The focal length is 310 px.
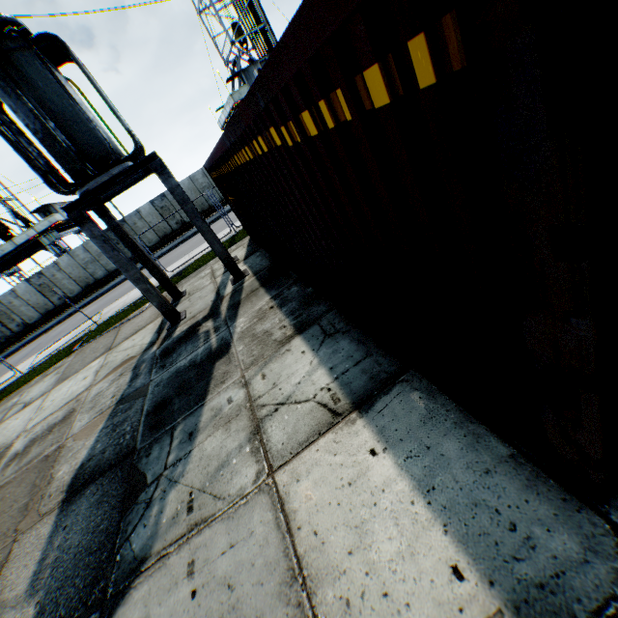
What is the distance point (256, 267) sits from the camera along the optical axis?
893 cm

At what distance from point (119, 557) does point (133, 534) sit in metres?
0.22

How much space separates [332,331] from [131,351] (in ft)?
22.2

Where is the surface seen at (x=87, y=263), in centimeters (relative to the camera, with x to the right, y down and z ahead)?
(-1764, -365, 2459)

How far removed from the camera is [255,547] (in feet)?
8.91

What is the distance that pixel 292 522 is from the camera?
2.72m

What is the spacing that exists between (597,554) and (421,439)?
46.9 inches

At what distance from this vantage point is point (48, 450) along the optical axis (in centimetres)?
635

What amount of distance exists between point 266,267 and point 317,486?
20.8 ft

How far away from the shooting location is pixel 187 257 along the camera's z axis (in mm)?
16188

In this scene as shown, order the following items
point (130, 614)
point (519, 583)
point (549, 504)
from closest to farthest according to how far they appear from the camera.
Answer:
point (519, 583), point (549, 504), point (130, 614)

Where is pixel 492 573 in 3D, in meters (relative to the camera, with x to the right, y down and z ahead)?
(1.12, 1.61, 1.88)

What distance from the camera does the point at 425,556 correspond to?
209cm

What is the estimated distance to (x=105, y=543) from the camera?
3.62 metres

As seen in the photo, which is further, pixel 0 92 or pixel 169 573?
pixel 0 92

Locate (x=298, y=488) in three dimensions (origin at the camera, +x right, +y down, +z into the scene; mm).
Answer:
(-97, 1706, 2943)

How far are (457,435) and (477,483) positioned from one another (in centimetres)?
40

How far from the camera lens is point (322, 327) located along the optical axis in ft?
15.9

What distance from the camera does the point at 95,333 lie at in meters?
12.9

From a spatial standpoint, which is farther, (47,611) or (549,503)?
(47,611)

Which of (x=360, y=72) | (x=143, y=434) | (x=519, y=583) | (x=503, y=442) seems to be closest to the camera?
(x=360, y=72)

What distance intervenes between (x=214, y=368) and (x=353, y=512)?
12.2 feet

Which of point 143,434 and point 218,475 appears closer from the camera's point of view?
point 218,475
